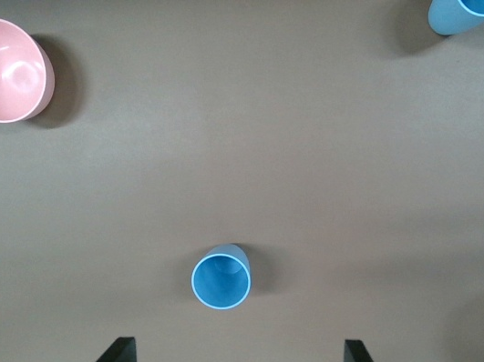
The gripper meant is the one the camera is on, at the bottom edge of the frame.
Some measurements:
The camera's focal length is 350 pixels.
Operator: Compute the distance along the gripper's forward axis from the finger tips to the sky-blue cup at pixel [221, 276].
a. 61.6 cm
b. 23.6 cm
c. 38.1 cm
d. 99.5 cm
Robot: c.
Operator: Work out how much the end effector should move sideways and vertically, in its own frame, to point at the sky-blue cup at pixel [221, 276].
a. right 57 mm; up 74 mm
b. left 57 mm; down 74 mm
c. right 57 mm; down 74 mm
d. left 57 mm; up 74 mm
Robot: b.
